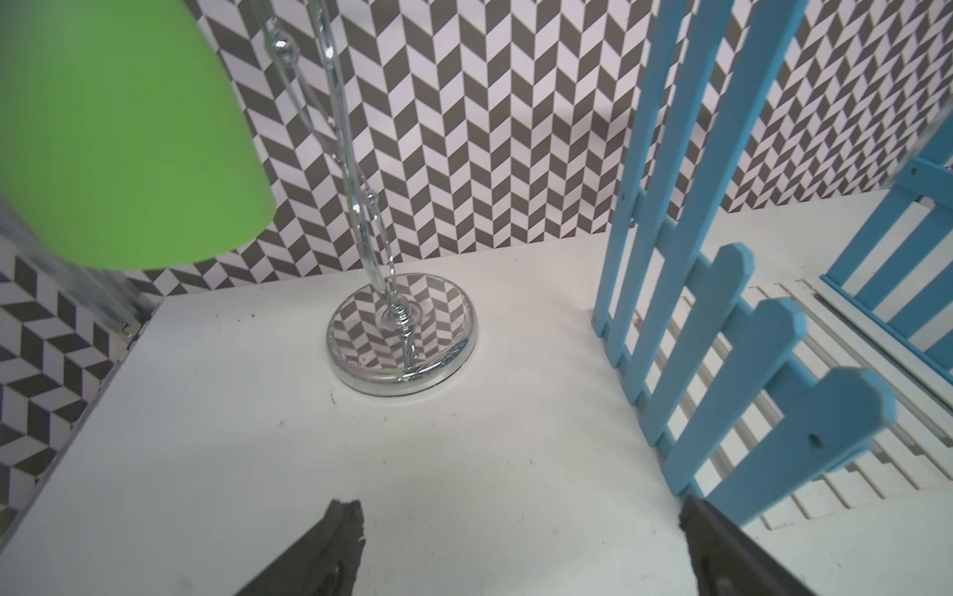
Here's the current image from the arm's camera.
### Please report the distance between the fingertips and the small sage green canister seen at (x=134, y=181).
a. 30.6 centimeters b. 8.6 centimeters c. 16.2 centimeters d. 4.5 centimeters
c.

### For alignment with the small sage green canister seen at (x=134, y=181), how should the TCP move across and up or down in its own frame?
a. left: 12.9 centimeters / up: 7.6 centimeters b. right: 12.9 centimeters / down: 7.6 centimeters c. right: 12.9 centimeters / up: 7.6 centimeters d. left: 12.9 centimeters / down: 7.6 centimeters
a.

